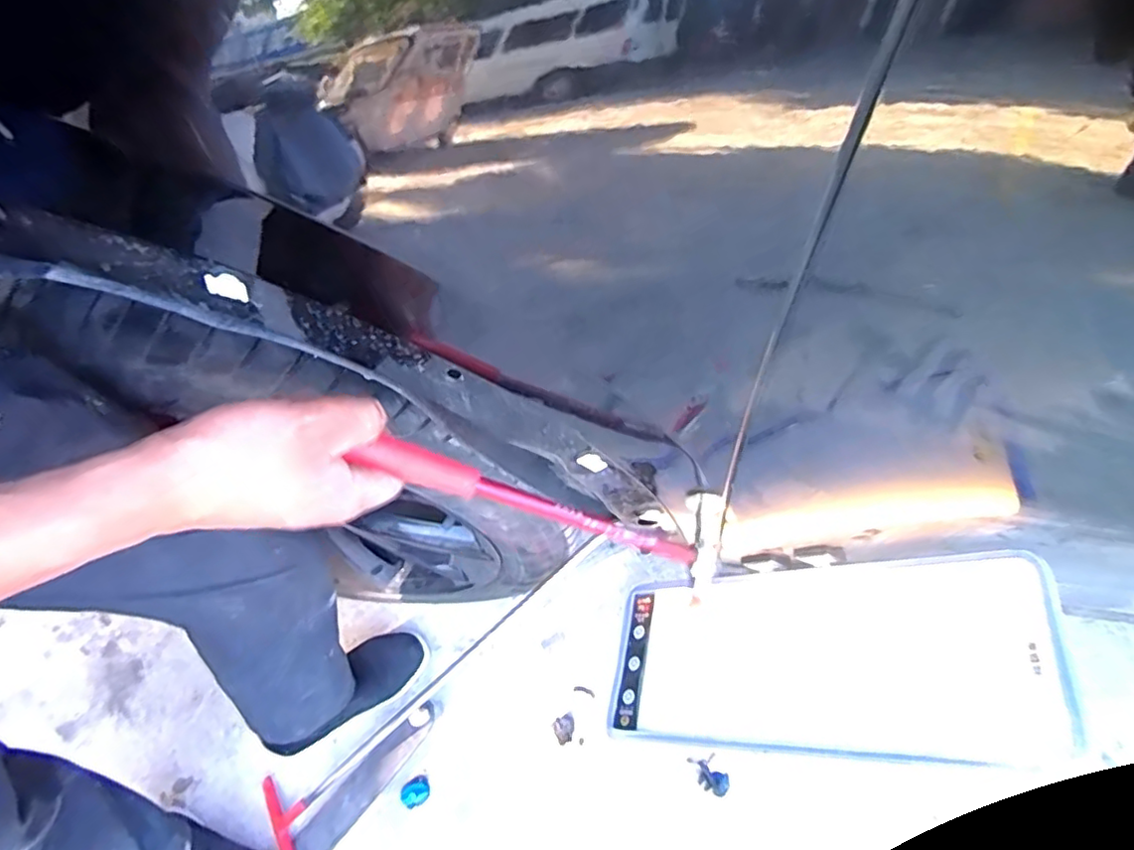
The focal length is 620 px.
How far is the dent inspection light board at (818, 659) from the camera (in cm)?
58.2
